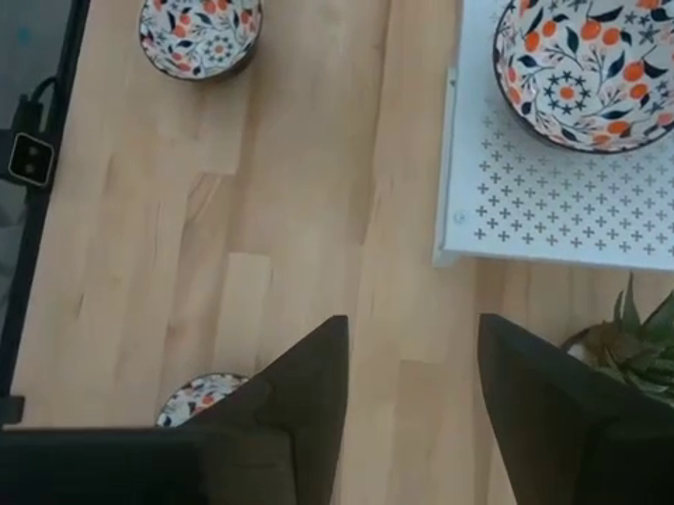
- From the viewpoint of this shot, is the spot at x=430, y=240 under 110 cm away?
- Yep
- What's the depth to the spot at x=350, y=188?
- 46.0 cm
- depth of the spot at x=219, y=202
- 47.5 cm
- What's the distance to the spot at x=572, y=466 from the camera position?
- 6.3 cm
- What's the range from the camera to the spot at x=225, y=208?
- 47.4 cm
